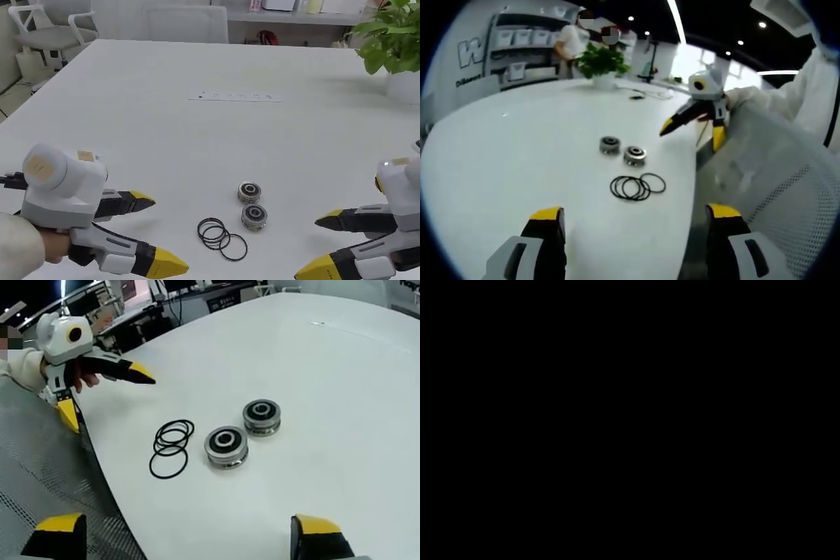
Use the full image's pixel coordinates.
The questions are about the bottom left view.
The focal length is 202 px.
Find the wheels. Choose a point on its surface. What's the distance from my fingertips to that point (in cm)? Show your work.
Where the fingertips would meet: at (188, 515), depth ≈ 12.5 cm
Wheels: at (226, 446), depth ≈ 18.0 cm
Ahead = object depth - fingertip depth = 18.0 - 12.5 = 5.5 cm
Right of the fingertips ≈ 3.5 cm
Down from the fingertips ≈ -4.1 cm
Straight-line distance = √(ahead² + right² + down²) = √(5.5² + 3.5² + (-4.1)²) = 7.7 cm
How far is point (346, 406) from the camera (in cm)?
18.4
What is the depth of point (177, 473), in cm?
19.9
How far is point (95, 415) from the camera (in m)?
0.363
